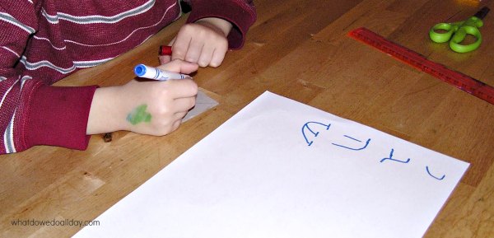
So how far is the green handled scissors located at <460, 32> from the blue marker located at <157, 73>? (Unit: centimeters)
=> approx 37.8 centimeters
